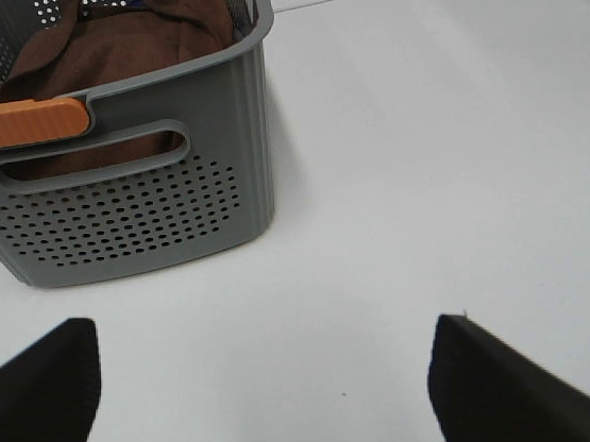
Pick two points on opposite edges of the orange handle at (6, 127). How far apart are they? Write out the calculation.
True span ≈ 2.4 cm
Opposite edges: (3, 103), (9, 146)
Apparent span = √((9 − 3)² + (146 − 103)²) = 43 px
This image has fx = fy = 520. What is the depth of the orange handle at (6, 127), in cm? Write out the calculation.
Distance from the camera = focal length × true span ÷ apparent span = 520 × 2.4 ÷ 43 = 29.0 cm
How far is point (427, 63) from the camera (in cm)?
59.7
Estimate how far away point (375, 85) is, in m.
0.580
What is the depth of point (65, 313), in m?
0.424
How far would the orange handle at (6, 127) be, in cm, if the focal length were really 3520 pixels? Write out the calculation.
Distance from the camera = focal length × true span ÷ apparent span = 3520 × 2.4 ÷ 43 = 196.5 cm
